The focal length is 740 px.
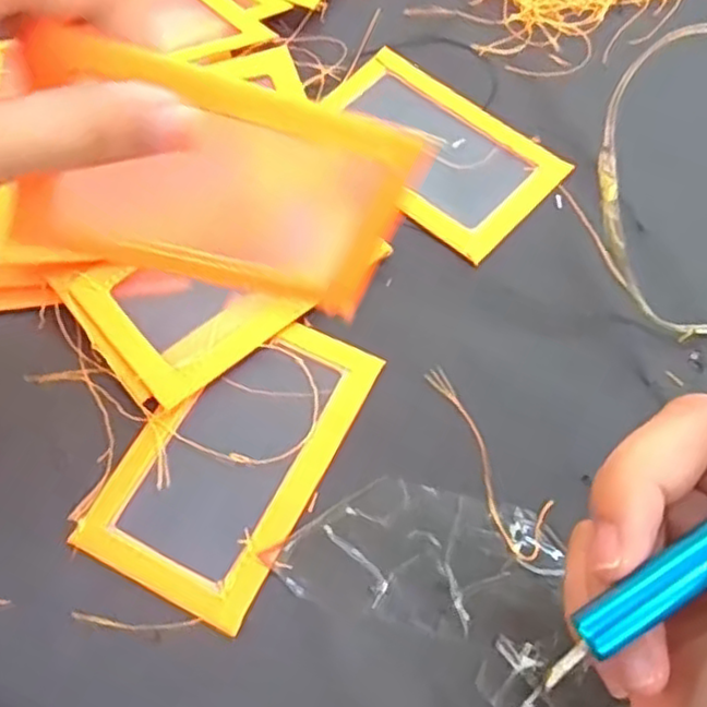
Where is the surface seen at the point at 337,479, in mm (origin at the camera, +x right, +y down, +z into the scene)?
(-5, 43, 251)

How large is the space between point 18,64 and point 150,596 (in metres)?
0.157

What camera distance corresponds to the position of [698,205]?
0.998ft

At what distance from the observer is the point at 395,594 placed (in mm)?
232

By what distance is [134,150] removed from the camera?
18.5 centimetres

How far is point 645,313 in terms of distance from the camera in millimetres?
265

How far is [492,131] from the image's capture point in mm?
317

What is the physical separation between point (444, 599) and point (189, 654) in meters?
0.080

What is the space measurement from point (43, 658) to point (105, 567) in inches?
1.22

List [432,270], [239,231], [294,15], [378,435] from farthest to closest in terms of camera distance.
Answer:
[294,15], [432,270], [378,435], [239,231]

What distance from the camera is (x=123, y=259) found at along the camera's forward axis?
214 mm

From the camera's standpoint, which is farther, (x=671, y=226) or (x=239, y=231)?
(x=671, y=226)

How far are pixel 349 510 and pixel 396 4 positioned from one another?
244mm

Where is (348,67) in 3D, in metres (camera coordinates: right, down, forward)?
(-0.002, -0.130, 0.337)

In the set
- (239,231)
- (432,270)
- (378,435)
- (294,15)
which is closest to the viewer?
(239,231)

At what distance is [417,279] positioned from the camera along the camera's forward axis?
0.284 m

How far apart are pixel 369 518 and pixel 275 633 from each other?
4.6cm

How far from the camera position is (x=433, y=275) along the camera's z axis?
28.6 centimetres

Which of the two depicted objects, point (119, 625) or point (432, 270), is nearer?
point (119, 625)

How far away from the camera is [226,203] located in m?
0.210

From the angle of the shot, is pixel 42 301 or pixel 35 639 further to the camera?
pixel 42 301

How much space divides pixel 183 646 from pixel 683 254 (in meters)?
0.231

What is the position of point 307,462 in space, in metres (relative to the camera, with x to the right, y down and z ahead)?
(-0.016, 0.037, 0.252)
